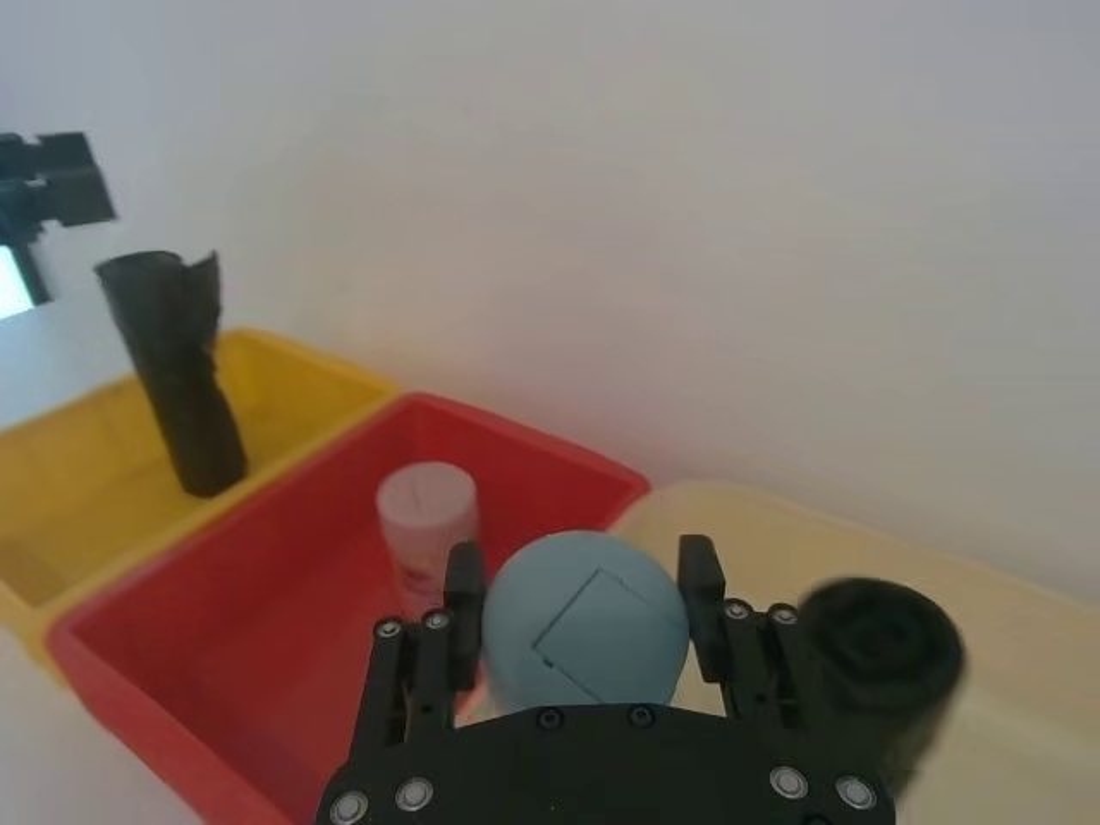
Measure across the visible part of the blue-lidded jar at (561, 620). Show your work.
Physical span ≈ 4.7 cm
Edge pixels: (481, 625), (685, 614)
Span in the image = √((685 - 481)² + (625 - 614)²) = 204 px
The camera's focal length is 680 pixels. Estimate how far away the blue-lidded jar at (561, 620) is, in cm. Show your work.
Distance = focal length × physical span / span in the image = 680 × 4.7 / 204 = 15.7 cm
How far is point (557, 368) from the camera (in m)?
0.46
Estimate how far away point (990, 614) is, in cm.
31.6
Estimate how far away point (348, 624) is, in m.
0.38
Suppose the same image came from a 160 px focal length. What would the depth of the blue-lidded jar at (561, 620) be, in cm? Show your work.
Distance = focal length × physical span / span in the image = 160 × 4.7 / 204 = 3.7 cm
